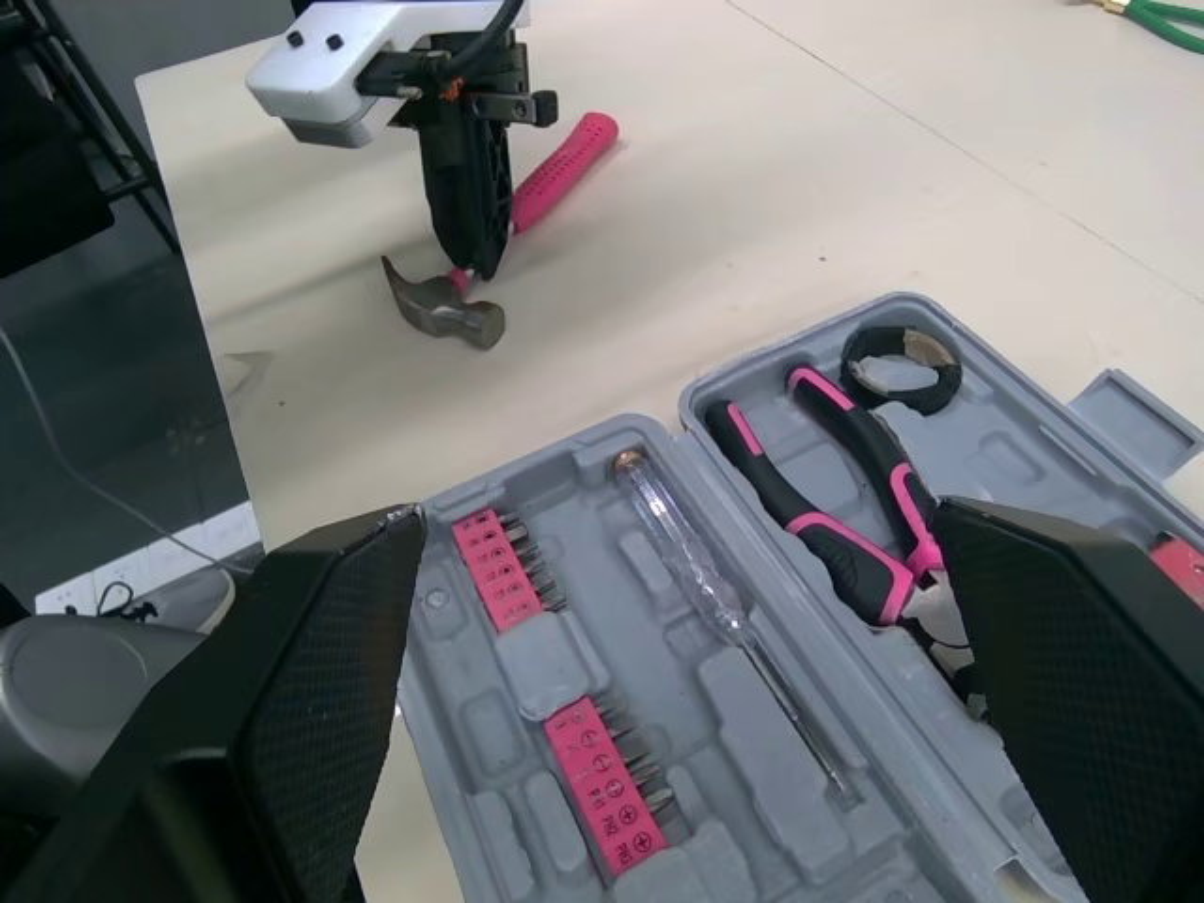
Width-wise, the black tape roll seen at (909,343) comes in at 4.6 centimetres.
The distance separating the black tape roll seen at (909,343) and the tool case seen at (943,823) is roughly 18.1 centimetres.
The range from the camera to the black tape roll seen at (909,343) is 30.1 centimetres.
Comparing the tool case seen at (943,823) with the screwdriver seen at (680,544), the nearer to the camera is the tool case.
